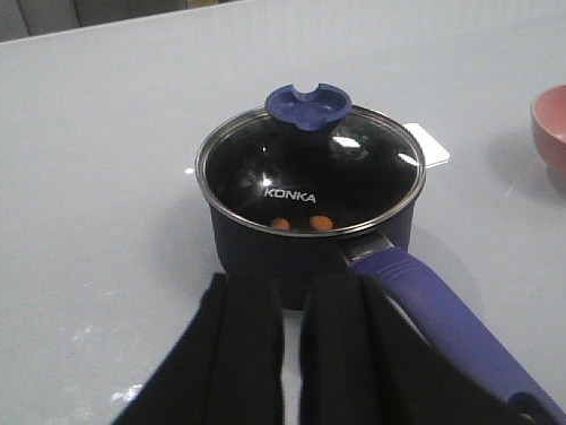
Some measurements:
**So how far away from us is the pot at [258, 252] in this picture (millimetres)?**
382 mm from the camera.

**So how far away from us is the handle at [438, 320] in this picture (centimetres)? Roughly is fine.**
It's roughly 29 cm from the lens.

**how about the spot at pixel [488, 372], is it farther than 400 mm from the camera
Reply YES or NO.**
NO

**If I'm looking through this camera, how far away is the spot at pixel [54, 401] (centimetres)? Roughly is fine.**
It's roughly 38 cm from the lens.

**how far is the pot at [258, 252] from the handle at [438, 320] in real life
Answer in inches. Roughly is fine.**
About 5 in.

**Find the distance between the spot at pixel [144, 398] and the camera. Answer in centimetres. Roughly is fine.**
About 7 cm.

